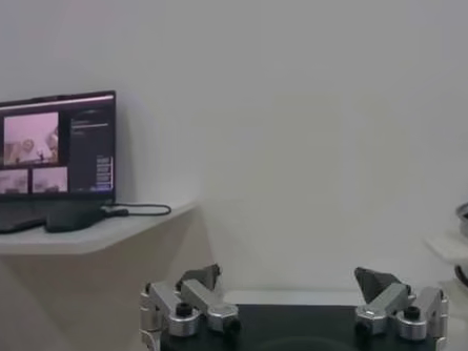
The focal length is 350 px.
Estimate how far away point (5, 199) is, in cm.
85.0
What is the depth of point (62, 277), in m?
0.91
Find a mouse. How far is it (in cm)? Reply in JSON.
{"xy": [70, 218], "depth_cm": 53.7}
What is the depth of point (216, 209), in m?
0.80
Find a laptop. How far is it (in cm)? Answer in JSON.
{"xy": [49, 145], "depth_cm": 83.0}
